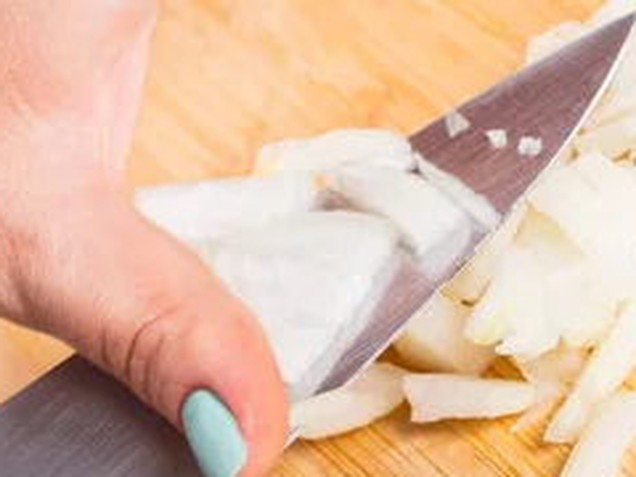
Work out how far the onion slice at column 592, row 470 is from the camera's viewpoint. Depth: 35.7 cm.
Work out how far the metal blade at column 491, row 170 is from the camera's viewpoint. Depth: 36.9 cm.
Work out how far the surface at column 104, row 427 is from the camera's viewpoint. Depth: 34.2 cm.
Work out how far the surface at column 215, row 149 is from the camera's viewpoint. Depth: 40.5 cm.
